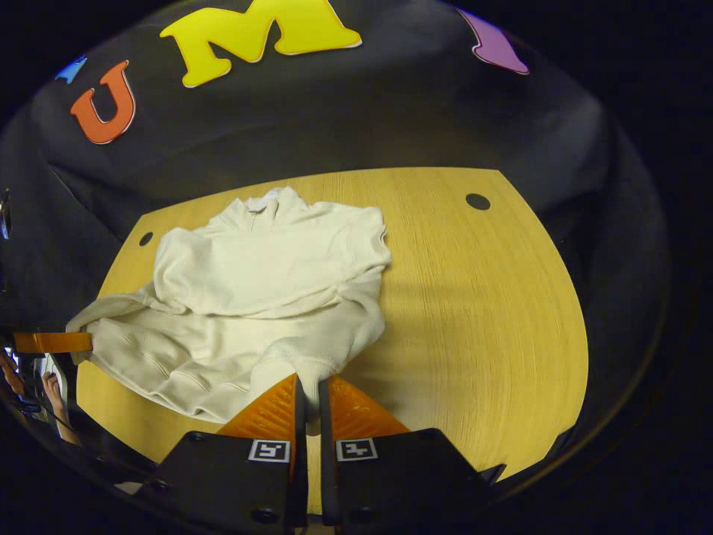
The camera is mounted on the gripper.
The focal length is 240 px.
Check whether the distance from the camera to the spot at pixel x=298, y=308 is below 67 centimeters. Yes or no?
Yes.

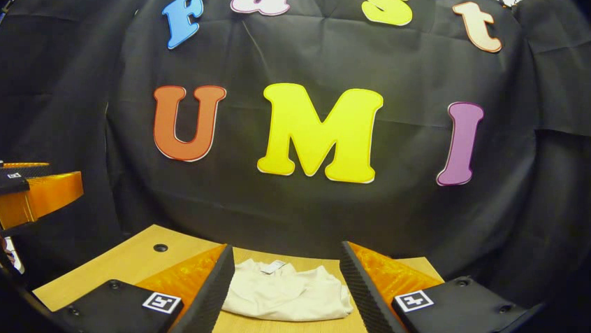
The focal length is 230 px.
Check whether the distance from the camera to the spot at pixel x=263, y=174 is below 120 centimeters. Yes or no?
Yes.

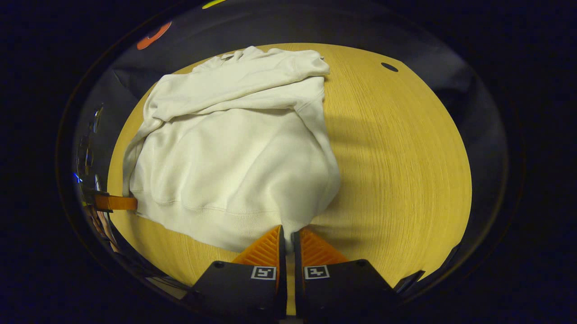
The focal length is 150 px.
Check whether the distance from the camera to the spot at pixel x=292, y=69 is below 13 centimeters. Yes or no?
No.

